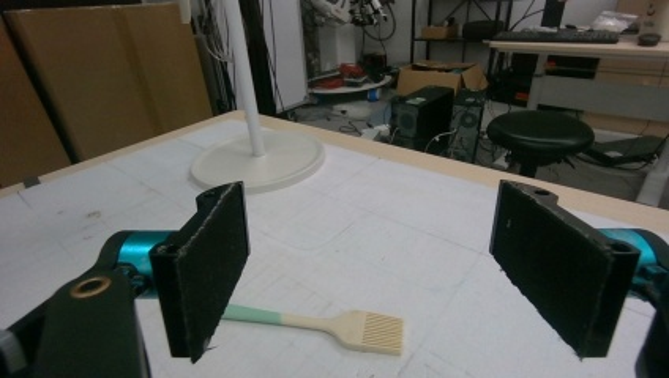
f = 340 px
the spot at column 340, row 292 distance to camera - 30.0 cm.
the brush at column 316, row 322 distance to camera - 27.0 cm.
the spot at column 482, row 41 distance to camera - 298.7 cm.
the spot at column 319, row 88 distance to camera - 292.2 cm.
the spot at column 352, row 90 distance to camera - 290.9 cm.
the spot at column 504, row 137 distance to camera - 110.9 cm.
